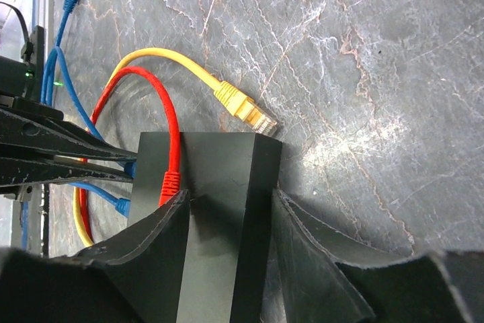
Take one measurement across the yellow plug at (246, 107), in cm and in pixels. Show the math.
True size ~ 1.2 cm
Edge pixels: (239, 118), (252, 100)
Apparent size = sqrt((252 - 239)**2 + (118 - 100)**2) = 22 px
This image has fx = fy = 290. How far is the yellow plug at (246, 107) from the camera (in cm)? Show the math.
Depth = focal length * true size / apparent size = 290 * 1.2 / 22 = 15.8 cm
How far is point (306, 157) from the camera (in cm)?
14.6
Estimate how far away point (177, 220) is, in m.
0.11
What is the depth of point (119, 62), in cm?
28.9
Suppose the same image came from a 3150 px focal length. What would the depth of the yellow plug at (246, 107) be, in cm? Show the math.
Depth = focal length * true size / apparent size = 3150 * 1.2 / 22 = 171.8 cm
